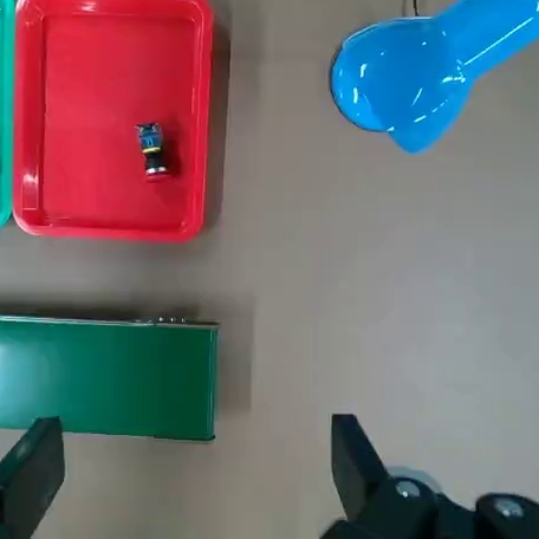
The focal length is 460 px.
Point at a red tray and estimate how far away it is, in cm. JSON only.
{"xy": [112, 59], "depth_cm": 63.2}
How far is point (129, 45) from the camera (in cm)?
62.9
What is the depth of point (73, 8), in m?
0.618
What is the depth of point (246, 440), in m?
0.676
